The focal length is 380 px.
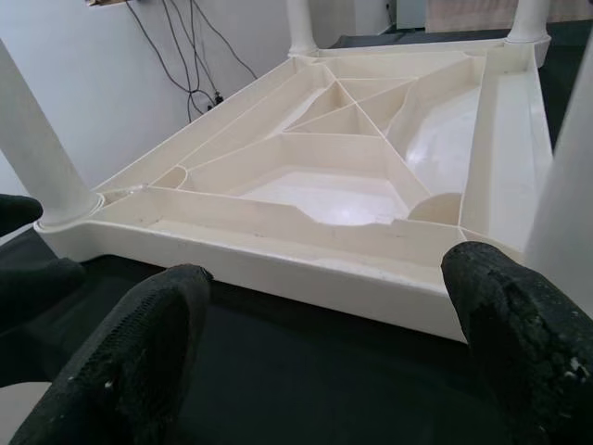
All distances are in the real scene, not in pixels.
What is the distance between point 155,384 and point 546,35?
21.93 inches

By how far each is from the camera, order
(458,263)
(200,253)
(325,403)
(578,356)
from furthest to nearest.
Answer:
(200,253) → (325,403) → (458,263) → (578,356)

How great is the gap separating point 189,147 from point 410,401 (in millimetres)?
291

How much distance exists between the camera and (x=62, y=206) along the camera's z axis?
299 millimetres

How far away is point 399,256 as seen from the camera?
0.19 metres

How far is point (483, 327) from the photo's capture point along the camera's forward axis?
7.9cm

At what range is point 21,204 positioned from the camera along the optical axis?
235 millimetres

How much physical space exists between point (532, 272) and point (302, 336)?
5.43 inches

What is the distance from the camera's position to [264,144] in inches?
12.99

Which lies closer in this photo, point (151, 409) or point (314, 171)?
point (151, 409)

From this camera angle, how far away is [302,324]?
0.658ft

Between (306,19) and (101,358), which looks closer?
(101,358)

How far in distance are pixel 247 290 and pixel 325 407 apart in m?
0.09

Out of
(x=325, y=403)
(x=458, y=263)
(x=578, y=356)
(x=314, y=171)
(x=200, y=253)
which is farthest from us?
(x=314, y=171)

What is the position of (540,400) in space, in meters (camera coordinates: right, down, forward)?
(0.041, 0.030, 0.062)

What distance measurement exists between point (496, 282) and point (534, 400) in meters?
0.02

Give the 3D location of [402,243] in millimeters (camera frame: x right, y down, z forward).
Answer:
(53, 12, 188)

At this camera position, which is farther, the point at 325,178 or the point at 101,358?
the point at 325,178

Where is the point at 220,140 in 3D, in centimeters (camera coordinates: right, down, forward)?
(-7.5, -7.8, 37.4)

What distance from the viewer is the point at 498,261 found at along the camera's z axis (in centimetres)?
8.1

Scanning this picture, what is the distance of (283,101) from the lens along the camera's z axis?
1.561ft

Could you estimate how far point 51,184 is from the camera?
29.8 cm

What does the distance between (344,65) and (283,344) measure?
0.42 m
